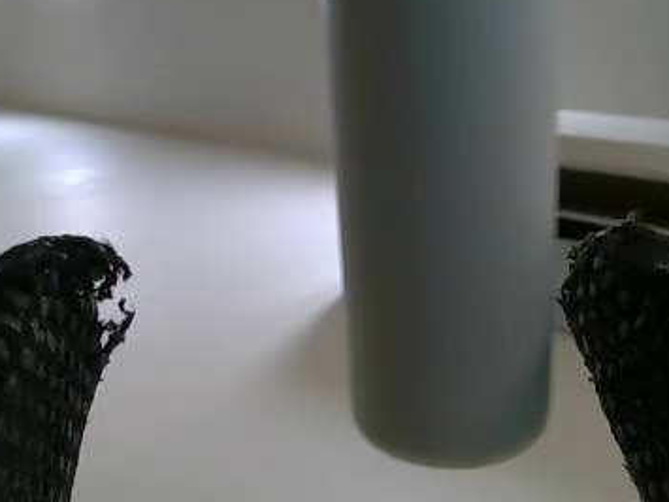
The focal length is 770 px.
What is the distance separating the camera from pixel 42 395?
0.237ft

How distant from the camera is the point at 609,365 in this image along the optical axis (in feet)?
0.31

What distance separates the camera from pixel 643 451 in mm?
88

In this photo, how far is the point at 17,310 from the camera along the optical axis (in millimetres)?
73

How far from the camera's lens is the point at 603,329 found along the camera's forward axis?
0.09m

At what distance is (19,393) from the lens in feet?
0.23

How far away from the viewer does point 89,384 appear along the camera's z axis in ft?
0.28

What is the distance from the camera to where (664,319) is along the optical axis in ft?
0.26
